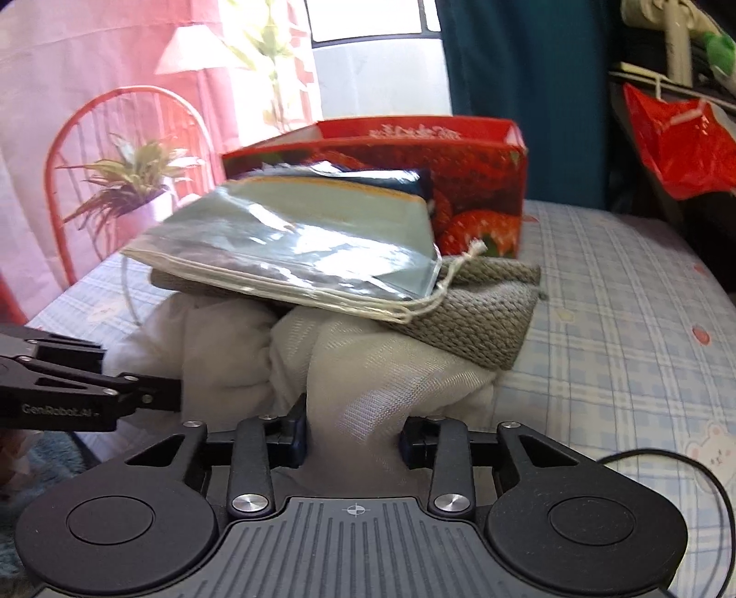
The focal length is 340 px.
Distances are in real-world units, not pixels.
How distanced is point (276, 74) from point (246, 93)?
0.478ft

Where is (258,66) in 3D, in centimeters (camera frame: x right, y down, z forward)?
(-25.4, -69.6, 71.6)

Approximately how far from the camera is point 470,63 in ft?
1.350

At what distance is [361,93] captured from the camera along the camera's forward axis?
1.712 meters

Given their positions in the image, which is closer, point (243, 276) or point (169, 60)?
point (243, 276)

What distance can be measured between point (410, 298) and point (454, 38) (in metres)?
0.534

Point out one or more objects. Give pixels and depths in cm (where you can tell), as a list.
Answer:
- blue checked cloth [622,322]: 23.5 cm
- red strawberry-print box [414,157]: 25.4 cm
- potted plant [133,184]: 53.7 cm
- folded grey knit cloth [487,312]: 13.0 cm
- clear drawstring pouch [298,239]
- red plastic bag [676,142]

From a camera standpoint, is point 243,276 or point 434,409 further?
point 243,276

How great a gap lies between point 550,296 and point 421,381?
23.0 cm

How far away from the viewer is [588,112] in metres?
0.358

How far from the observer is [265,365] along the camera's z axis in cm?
15.0

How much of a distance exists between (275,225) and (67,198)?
0.545 meters

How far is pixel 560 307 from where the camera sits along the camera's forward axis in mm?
264

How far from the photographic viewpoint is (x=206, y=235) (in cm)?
16.5

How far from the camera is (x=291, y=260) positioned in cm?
14.6

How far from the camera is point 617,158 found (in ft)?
1.279

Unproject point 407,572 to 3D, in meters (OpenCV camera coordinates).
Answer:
(0.008, 0.037, 0.041)

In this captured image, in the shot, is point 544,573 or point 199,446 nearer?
point 544,573
